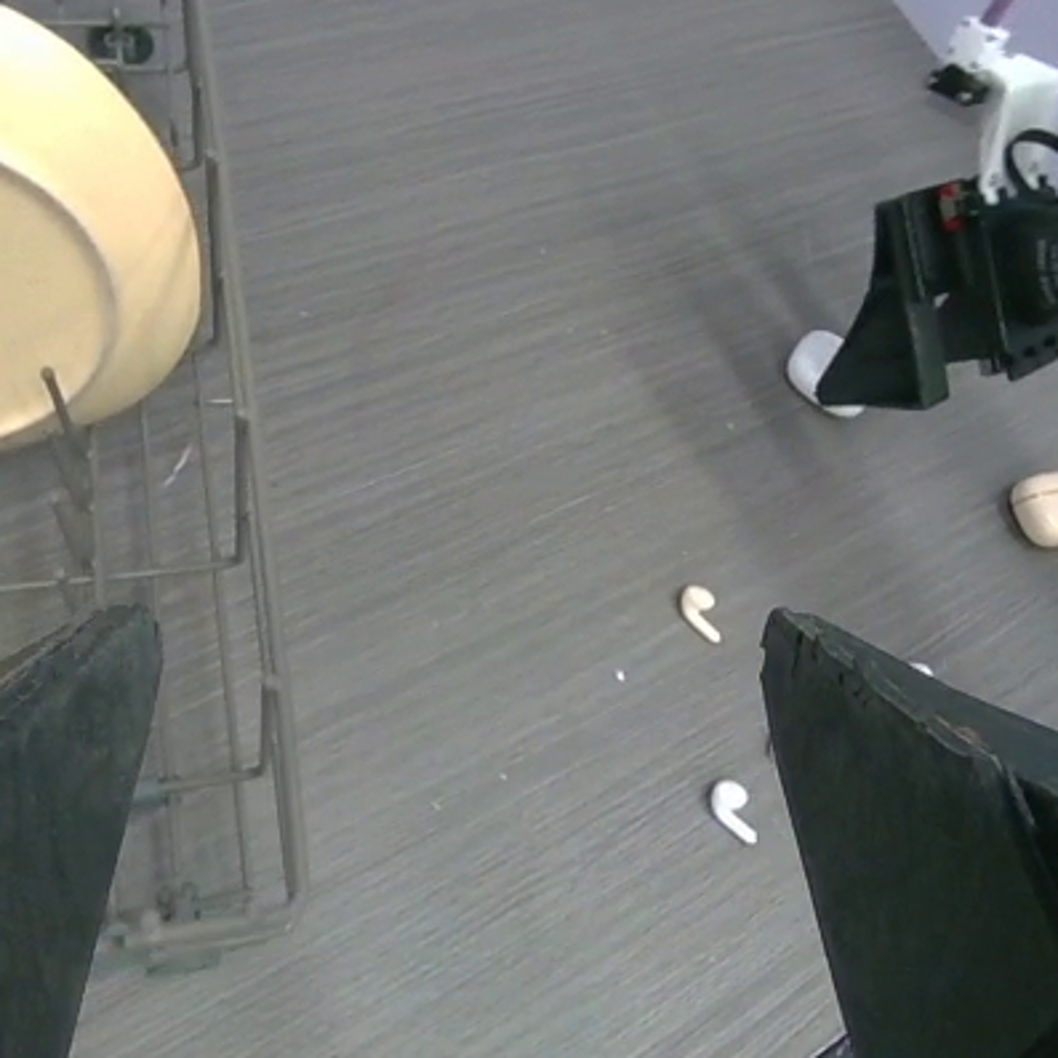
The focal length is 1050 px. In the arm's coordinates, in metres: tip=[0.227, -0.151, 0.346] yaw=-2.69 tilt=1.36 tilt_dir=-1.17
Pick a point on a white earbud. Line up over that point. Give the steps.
White earbud: at (731, 795)
Spot straight below the gripper: (268, 890)
Offset right in the picture ~ 0.214 m
Offset up in the picture ~ 0.047 m
Picture right, in the arm's axes = (cos(yaw), sin(yaw)) = (cos(-2.69), sin(-2.69)) = (-0.900, -0.436)
Picture up, in the arm's axes = (-sin(yaw), cos(yaw)) = (0.436, -0.900)
Move = offset right * picture right + offset up * picture up = 0.214 * (-0.900, -0.436) + 0.047 * (0.436, -0.900) = (-0.172, -0.136) m
Goal = tip + move = (0.227, -0.151) + (-0.172, -0.136) = (0.055, -0.287) m
Distance to move = sqrt((-0.172)**2 + (-0.136)**2) = 0.219 m
Lined up to begin with (within 0.02 m)? 0.219 >= 0.02, so no
